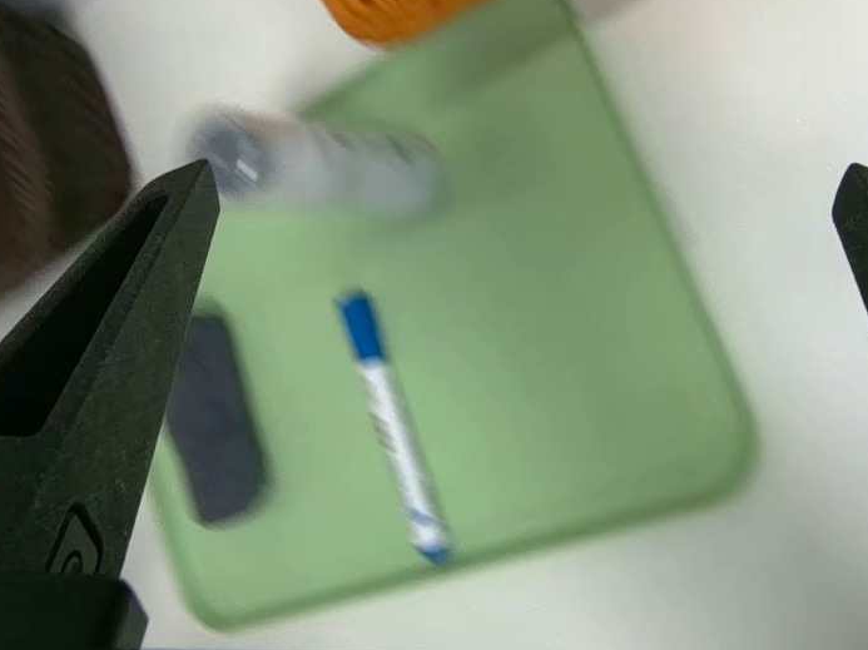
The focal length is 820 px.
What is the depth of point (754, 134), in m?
0.360
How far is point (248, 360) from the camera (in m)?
0.500
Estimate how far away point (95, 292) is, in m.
0.092
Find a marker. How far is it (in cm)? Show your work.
Pixel: (426, 526)
Endpoints: (348, 294), (438, 563)
Size in pixels = sqrt((438 - 348)^2 + (563 - 294)^2) = 284 px
Physical size: about 15.1 cm
Depth = focal length * physical size / size in pixels = 820 * 15.1 / 284 = 43.6 cm
